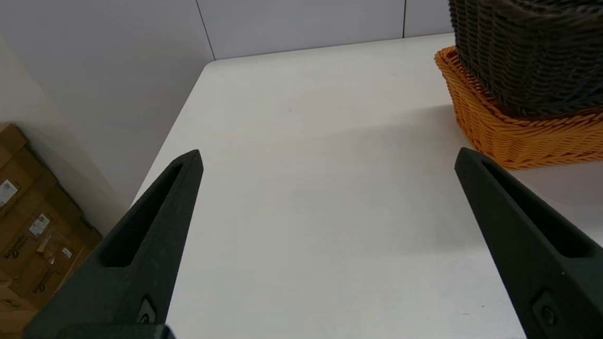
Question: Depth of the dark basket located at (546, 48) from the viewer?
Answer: The dark basket located at (546, 48) appears at a camera distance of 27.2 cm.

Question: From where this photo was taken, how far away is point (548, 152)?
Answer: The depth of point (548, 152) is 36.3 cm.

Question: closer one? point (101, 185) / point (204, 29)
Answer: Of the two, point (101, 185) and point (204, 29), the one nearest the camera is point (204, 29).

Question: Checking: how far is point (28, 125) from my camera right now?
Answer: The photo places point (28, 125) at a depth of 78.2 cm.

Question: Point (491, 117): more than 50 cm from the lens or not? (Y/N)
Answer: N

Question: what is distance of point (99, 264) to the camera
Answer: The estimated depth of point (99, 264) from the camera is 7.4 cm.

